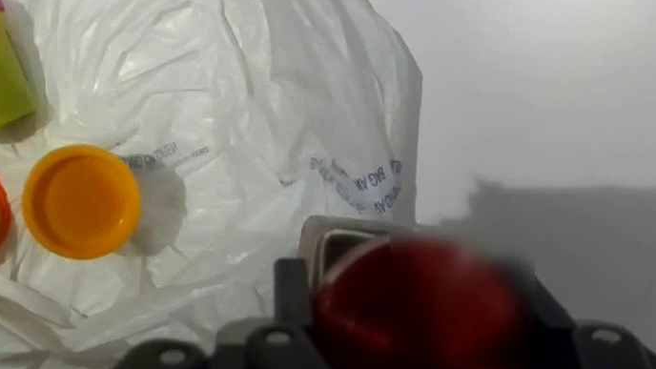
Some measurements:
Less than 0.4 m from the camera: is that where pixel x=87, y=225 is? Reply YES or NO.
YES

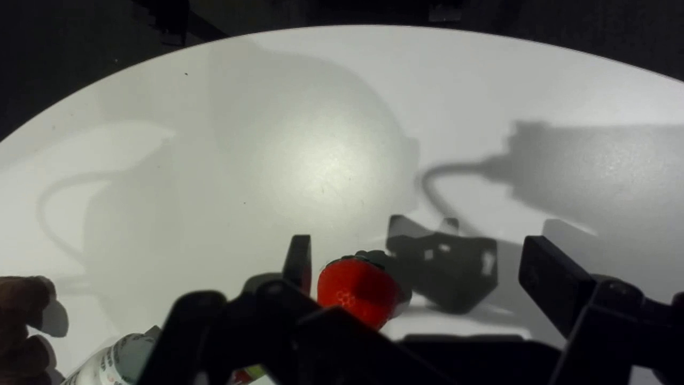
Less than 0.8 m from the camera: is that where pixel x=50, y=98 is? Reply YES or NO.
NO

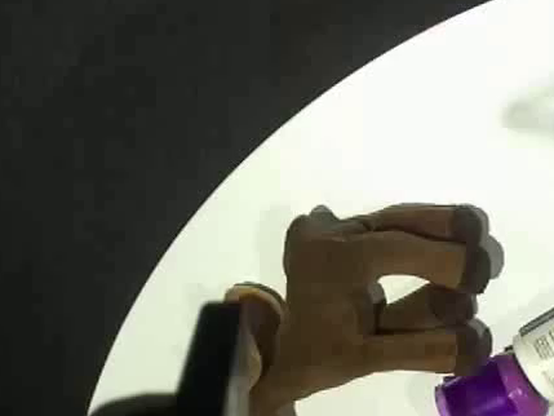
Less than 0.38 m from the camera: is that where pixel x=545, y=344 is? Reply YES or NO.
NO

